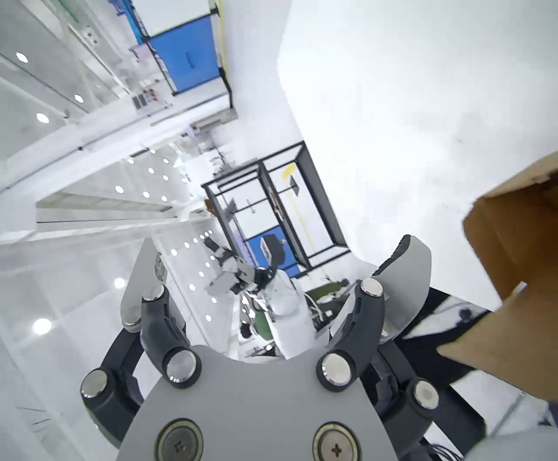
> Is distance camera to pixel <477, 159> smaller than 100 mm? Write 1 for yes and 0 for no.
0
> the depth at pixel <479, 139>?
192 mm
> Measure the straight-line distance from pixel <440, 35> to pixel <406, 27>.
47 mm
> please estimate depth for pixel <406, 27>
210 mm
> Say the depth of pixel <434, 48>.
193 mm
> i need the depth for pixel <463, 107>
193 mm
